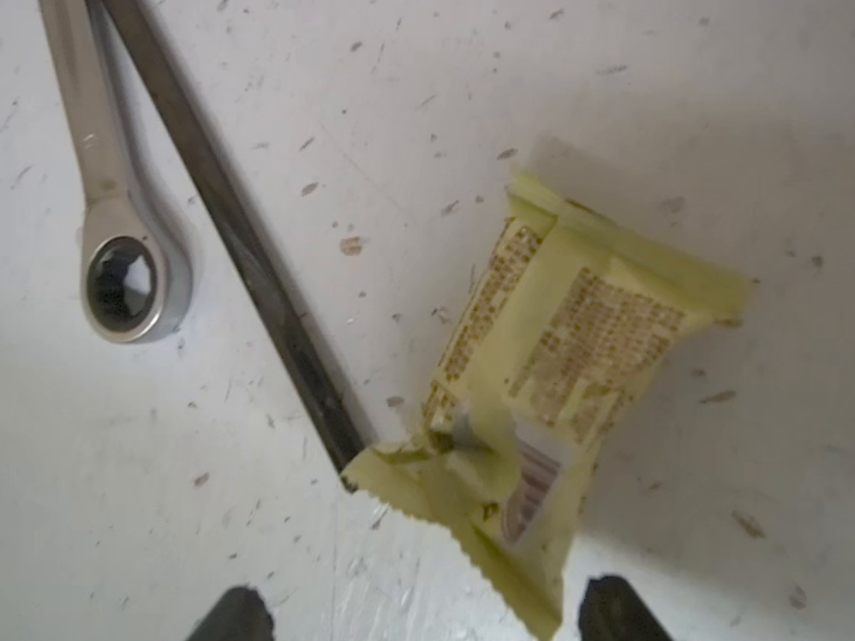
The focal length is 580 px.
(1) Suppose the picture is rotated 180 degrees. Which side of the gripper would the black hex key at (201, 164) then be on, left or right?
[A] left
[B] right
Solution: B
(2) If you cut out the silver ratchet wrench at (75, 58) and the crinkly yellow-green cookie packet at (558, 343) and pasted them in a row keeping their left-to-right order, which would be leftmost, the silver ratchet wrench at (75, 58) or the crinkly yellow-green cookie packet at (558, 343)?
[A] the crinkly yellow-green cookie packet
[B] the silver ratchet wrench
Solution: B
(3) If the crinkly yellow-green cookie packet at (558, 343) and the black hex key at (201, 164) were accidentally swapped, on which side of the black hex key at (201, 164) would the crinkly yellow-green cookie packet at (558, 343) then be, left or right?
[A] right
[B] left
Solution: B
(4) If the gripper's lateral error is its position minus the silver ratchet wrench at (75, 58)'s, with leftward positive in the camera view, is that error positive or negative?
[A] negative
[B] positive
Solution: A
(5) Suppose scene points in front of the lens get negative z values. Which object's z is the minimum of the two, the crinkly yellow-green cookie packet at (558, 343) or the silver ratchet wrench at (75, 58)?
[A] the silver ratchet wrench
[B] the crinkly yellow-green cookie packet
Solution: A
